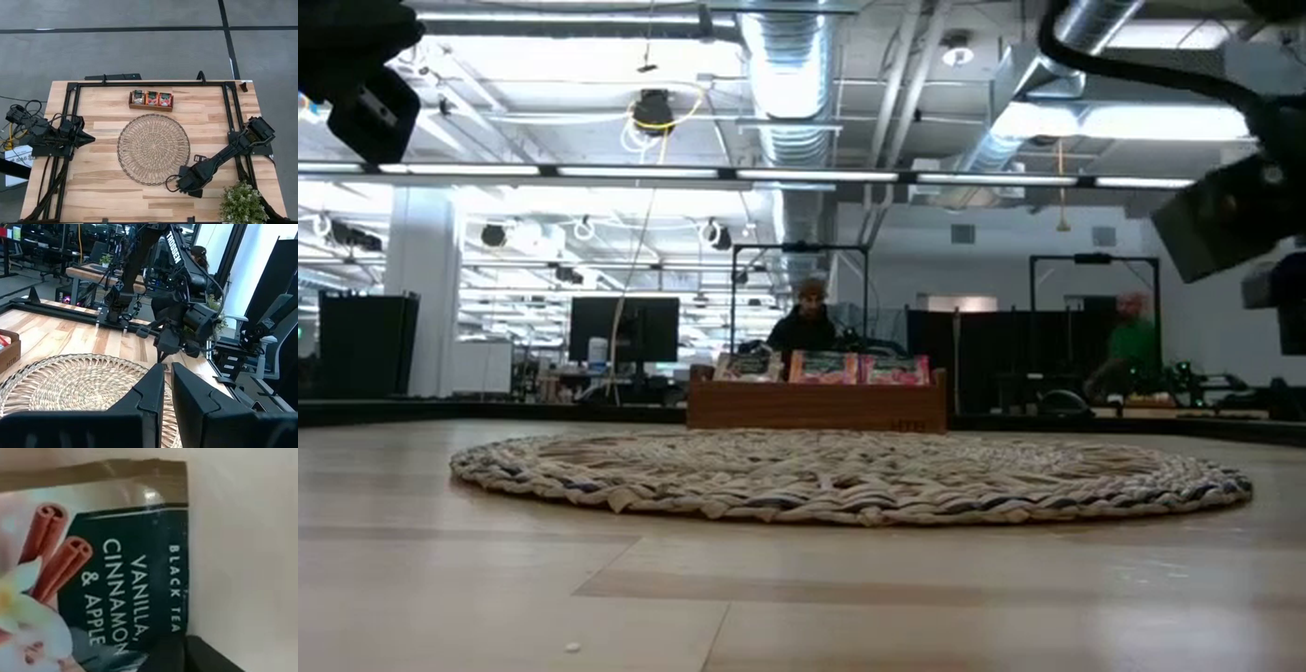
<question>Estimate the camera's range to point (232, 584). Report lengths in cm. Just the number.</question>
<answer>10.3</answer>
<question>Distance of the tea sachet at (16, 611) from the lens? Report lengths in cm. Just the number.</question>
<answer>9.2</answer>
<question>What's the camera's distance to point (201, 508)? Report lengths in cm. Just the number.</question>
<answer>9.6</answer>
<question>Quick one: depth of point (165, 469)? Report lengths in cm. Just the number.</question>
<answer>8.9</answer>
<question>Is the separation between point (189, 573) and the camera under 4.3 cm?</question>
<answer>No.</answer>
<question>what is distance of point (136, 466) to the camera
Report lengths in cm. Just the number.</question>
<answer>8.7</answer>
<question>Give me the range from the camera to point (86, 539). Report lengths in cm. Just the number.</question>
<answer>9.0</answer>
